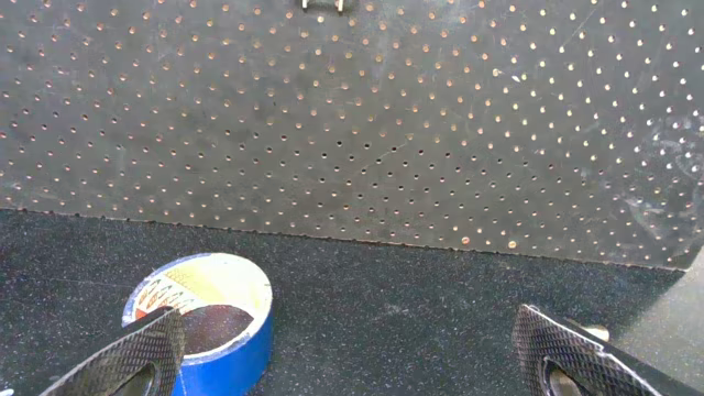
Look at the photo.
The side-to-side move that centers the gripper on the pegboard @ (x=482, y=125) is 11.6 cm right.
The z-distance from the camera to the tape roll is 27.8 cm.
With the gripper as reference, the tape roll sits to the left.
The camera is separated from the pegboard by 32.8 cm.
